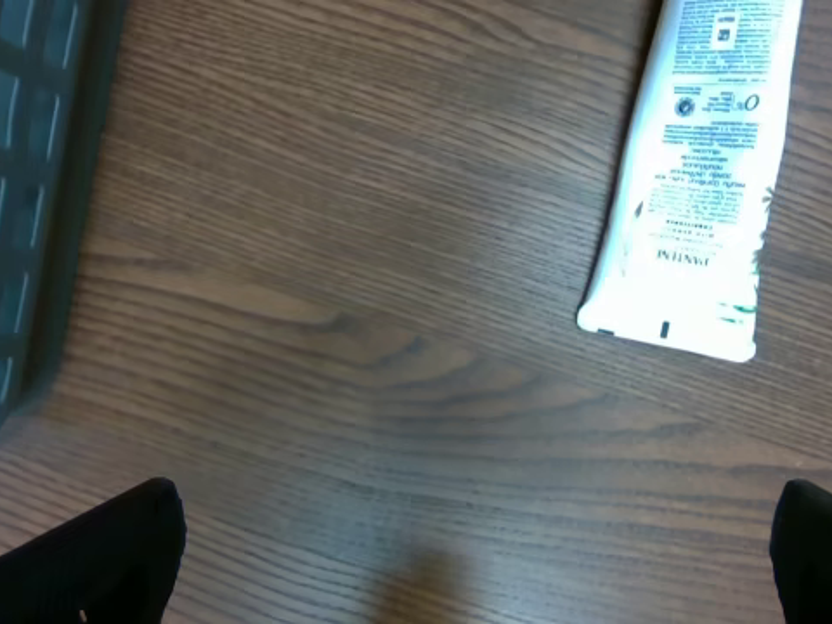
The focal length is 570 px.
Sideways move to line up with the white tube at <671, 297>, please. Give it in inches. Return JSON. Count right as positive.

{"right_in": 3.4}

How far does the hand need to go straight ahead to be even with the white tube at <671, 297>, in inches? Return JSON.

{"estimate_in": 5.8}

